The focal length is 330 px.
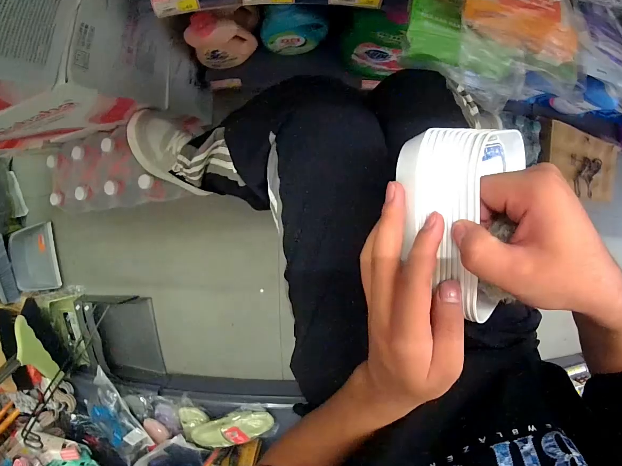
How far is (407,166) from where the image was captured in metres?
0.210

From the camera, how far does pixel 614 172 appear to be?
0.703 metres

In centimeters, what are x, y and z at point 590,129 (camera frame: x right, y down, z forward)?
(80.9, -34.1, 67.1)

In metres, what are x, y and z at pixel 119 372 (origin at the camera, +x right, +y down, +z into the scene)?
(-0.733, 0.488, 0.983)

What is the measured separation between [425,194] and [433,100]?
186 millimetres

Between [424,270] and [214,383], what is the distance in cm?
101.3

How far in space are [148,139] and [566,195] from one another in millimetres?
633

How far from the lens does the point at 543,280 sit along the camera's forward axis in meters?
0.149

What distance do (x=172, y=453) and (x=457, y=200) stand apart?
3.320ft

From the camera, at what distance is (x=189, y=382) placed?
0.988 meters

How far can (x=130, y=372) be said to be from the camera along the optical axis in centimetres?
99.5

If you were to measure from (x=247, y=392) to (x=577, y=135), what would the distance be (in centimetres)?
127.4

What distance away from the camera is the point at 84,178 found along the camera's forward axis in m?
0.606

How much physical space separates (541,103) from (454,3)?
0.643m

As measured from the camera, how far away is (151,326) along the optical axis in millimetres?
987

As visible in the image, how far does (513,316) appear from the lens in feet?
1.039

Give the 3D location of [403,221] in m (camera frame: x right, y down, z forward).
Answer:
(0.059, -0.008, 0.206)

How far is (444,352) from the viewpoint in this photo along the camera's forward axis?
195mm
